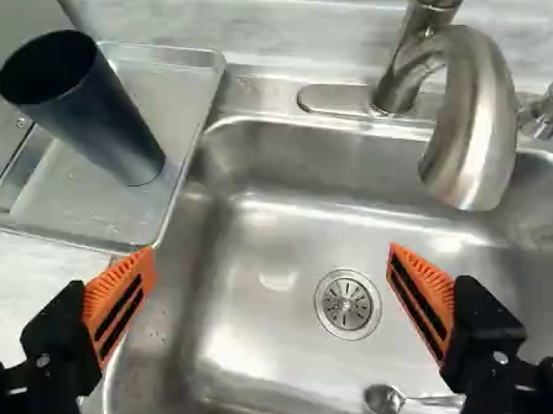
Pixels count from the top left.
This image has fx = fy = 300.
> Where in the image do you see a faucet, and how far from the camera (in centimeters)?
(474, 118), 17.0 cm
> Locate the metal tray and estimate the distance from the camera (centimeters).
(66, 200), 37.9 cm
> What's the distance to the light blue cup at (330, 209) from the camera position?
No light blue cup in view, so I can't say.
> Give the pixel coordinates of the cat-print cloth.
I can't spot any cat-print cloth.
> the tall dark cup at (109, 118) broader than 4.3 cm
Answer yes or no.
yes
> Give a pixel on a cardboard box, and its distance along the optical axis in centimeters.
I don't see a cardboard box.
